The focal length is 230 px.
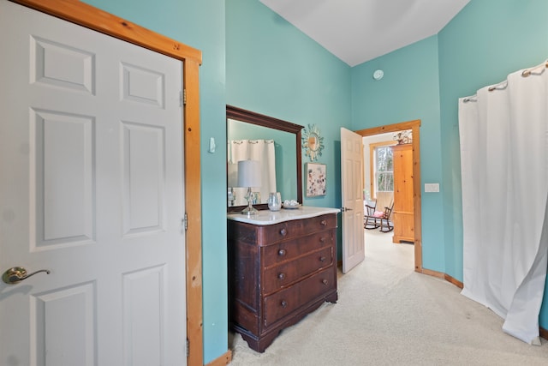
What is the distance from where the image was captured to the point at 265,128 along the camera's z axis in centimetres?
255

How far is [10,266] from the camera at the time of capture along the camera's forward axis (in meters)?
0.95

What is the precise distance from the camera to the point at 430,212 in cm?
322

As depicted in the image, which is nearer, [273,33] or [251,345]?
[251,345]

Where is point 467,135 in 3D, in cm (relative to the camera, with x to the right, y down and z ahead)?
(215, -53, 257)

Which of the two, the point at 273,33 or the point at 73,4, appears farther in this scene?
the point at 273,33

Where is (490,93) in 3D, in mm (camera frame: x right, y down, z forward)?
(2082, -857, 2234)

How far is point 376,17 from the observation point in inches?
110

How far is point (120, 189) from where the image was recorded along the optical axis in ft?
3.99

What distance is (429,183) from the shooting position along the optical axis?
10.6 ft

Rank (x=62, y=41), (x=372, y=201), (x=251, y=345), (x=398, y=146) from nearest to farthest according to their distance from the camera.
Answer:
(x=62, y=41), (x=251, y=345), (x=398, y=146), (x=372, y=201)

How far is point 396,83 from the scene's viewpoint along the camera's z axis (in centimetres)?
353

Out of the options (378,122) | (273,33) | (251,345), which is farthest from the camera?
(378,122)

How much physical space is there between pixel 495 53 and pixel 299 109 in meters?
2.05

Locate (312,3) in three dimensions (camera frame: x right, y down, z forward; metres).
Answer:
(0.43, -1.99, 2.58)

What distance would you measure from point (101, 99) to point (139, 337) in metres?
1.27

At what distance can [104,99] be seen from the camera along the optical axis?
116cm

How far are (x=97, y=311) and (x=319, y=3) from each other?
330cm

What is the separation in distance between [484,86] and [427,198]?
1474mm

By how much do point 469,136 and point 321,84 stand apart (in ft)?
6.30

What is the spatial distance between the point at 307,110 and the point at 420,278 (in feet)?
8.89

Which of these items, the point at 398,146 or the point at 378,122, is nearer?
the point at 378,122

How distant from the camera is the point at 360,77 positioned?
3.92 metres
